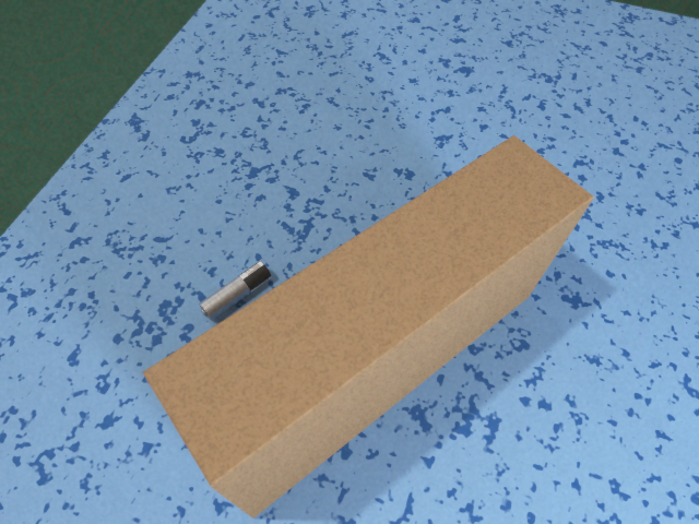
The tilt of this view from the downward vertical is 32 degrees.
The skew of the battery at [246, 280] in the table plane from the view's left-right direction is 42 degrees.
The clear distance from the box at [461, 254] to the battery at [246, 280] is 2.4 inches.
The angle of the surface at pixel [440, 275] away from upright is 90 degrees.
